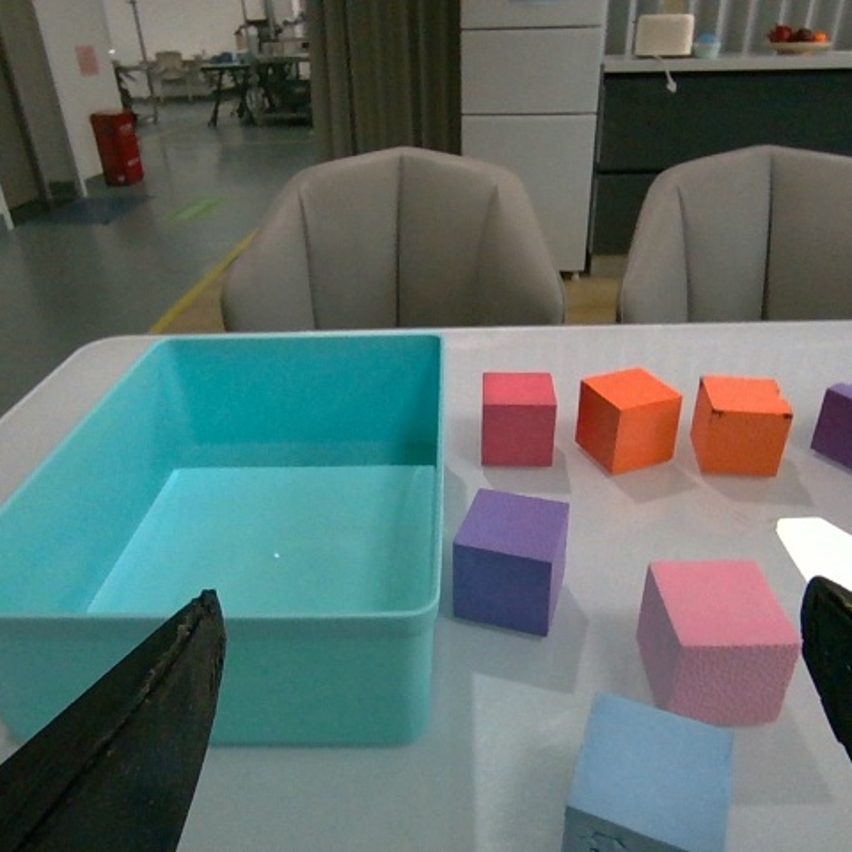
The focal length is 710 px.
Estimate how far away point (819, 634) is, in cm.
9.6
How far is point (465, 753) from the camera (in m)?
0.36
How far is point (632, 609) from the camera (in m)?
0.45
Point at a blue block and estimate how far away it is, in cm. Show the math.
Position in the image: (652, 788)
Edge pixels: (576, 771), (731, 792)
Apparent size = sqrt((731 - 576)^2 + (792 - 771)^2) = 156 px
Physical size: about 5.9 cm
Depth = focal length * physical size / apparent size = 710 * 5.9 / 156 = 26.9 cm
